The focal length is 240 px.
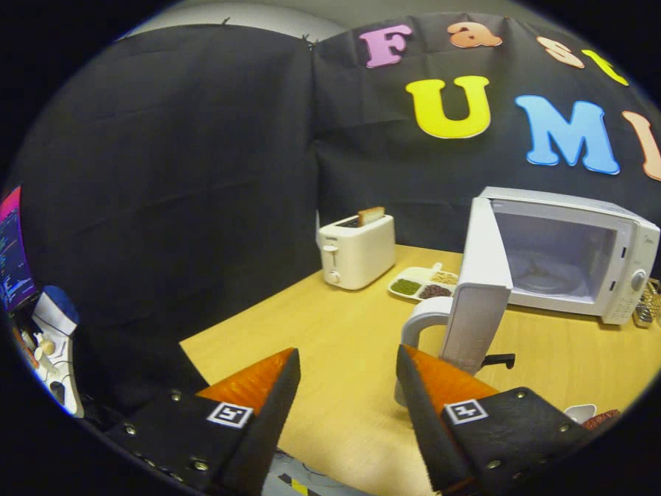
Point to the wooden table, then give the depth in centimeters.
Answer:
(342, 343), 39.4 centimeters

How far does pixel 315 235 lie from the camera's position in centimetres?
101.5

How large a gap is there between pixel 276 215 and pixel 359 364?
0.68m

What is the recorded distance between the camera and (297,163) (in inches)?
35.15

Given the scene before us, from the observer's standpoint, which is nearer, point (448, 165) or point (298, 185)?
point (448, 165)

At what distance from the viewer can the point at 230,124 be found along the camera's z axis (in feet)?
2.19

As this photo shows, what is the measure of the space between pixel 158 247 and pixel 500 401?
794mm

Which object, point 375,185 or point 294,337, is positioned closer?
point 294,337

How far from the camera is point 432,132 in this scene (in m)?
0.69

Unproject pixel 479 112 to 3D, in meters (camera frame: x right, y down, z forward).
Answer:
(0.481, -0.528, 0.563)

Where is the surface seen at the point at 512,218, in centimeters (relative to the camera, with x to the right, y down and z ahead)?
(31.3, -6.4, 32.9)

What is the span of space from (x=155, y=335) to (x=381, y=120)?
1.19 m

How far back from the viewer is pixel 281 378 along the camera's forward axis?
10.4 centimetres

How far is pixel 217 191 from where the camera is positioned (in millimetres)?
697

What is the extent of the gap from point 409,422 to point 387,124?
3.212 ft

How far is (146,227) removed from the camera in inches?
21.82

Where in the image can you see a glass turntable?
(544, 280)

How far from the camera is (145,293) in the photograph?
56.6 centimetres

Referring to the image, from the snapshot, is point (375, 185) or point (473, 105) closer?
point (473, 105)

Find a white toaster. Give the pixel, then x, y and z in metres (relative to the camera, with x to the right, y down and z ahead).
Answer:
[356, 251], at (0.057, 0.008, 0.518)

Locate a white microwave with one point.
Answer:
(606, 266)
